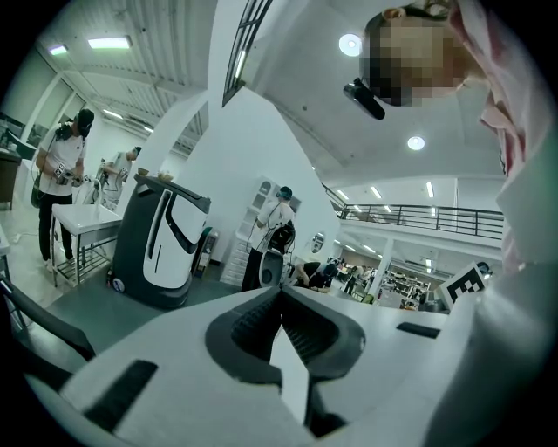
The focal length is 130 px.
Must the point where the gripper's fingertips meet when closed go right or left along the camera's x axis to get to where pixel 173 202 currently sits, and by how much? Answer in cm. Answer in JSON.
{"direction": "left", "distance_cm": 79.7}

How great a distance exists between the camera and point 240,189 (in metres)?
2.30

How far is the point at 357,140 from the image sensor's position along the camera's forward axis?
4530 millimetres

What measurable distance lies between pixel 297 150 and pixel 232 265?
2.70 metres

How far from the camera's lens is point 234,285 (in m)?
1.88

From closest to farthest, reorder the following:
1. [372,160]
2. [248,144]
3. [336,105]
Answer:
[248,144] < [336,105] < [372,160]

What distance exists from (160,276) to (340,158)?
7.63m

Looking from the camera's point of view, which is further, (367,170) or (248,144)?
(367,170)

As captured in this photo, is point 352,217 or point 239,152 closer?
point 239,152

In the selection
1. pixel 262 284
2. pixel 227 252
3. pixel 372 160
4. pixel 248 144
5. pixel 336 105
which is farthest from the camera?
pixel 372 160

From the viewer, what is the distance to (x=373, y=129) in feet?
12.07

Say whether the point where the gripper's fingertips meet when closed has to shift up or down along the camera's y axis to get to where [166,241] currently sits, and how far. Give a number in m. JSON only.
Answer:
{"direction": "down", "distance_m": 0.092}

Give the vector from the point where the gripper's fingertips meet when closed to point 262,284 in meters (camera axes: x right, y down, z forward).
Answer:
(-0.189, 0.648, 1.292)

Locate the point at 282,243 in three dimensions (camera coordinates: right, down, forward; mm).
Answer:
(39, 254, 1578)

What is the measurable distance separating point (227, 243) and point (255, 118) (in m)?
2.56

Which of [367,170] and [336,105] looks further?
[367,170]

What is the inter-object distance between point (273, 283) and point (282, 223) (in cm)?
72.1

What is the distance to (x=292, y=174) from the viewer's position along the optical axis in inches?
107.34

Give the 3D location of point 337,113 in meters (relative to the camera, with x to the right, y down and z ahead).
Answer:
(2.203, -4.083, 3.838)

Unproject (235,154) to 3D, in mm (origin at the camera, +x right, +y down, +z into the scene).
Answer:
(-789, -1236, 2203)

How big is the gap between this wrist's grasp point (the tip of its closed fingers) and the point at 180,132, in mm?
1981

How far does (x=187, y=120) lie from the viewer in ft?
3.84

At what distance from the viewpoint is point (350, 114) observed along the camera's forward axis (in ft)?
12.01

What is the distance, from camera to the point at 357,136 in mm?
4368

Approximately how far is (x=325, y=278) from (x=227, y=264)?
1482mm

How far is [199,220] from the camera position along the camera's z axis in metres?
1.01

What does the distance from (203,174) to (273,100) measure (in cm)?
506.0
